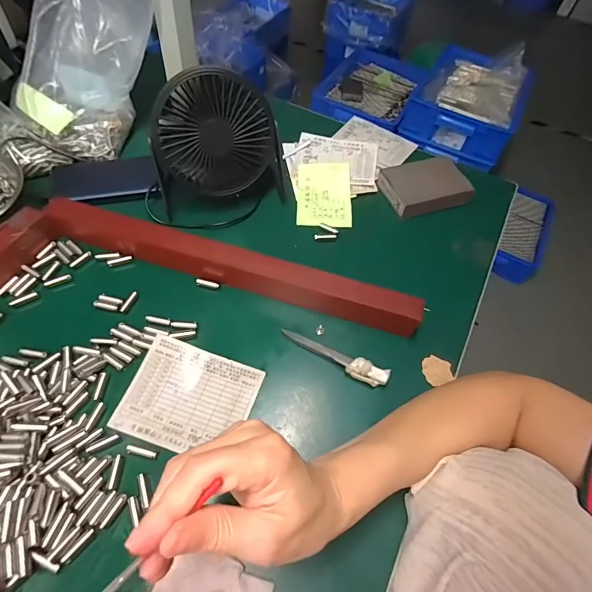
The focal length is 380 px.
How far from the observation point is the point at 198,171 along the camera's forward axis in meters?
0.42

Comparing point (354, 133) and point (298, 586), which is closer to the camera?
point (298, 586)

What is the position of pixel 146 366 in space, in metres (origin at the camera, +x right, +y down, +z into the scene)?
(-0.137, 0.065, 0.347)

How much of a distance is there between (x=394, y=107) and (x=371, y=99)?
89 mm

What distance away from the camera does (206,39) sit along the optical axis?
145.1 centimetres

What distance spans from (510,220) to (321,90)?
33.63 inches

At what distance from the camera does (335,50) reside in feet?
5.89

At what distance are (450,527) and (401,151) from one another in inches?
18.49

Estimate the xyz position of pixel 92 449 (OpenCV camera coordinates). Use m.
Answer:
(-0.163, 0.123, 0.303)

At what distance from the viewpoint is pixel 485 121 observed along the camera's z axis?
106.9 cm

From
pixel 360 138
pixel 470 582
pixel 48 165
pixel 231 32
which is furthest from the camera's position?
pixel 231 32

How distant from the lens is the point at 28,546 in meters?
0.26

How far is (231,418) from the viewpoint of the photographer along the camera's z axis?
1.075ft

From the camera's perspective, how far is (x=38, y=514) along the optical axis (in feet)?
0.88

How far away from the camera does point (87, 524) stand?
0.911 feet

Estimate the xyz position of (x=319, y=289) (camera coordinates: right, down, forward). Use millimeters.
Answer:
(23, -7, 372)

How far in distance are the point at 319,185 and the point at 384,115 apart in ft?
3.36

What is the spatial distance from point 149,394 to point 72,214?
0.22 meters

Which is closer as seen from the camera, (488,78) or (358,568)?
(358,568)

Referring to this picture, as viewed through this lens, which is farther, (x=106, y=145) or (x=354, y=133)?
(x=354, y=133)

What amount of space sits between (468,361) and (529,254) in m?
0.71

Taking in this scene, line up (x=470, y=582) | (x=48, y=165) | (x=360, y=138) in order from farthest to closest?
1. (x=360, y=138)
2. (x=48, y=165)
3. (x=470, y=582)

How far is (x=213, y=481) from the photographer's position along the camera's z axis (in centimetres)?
16.9
